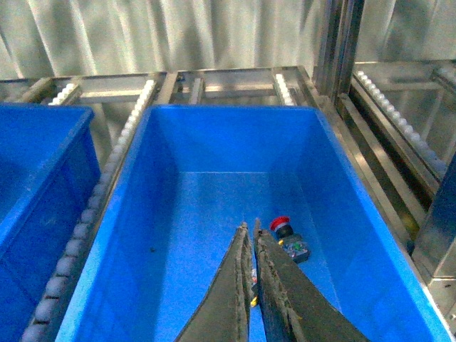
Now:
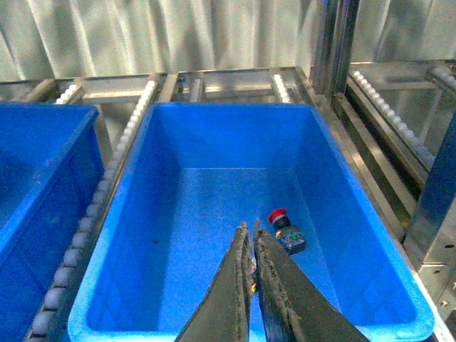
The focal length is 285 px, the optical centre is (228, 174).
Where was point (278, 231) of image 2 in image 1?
[281, 240]
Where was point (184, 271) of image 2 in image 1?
[182, 281]
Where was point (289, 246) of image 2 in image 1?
[292, 257]
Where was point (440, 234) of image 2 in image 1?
[453, 247]
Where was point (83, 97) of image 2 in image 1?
[81, 96]
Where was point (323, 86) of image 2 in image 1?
[327, 86]
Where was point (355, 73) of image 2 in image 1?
[359, 73]
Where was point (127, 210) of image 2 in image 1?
[122, 219]
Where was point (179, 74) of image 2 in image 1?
[178, 73]
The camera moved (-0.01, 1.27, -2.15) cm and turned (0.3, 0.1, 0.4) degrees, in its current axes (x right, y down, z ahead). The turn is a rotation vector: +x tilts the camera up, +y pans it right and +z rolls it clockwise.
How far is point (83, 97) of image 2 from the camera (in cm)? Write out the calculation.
Match in image 1: (81, 96)
Lens distortion: small
With the camera's turn undone = (81, 96) rotated by (-0.3, -0.1, -0.4) degrees = (80, 99)
Shift in x = 80 - 83 = -3 px, too small to triangulate
Depth by eye ~ 98.9 cm
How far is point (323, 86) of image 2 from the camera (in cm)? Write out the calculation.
Match in image 1: (327, 86)
Lens distortion: small
With the camera's turn undone = (327, 86) rotated by (-0.3, -0.1, -0.4) degrees = (326, 87)
Shift in x = 326 - 323 = 3 px, too small to triangulate
Depth by eye ~ 94.4 cm
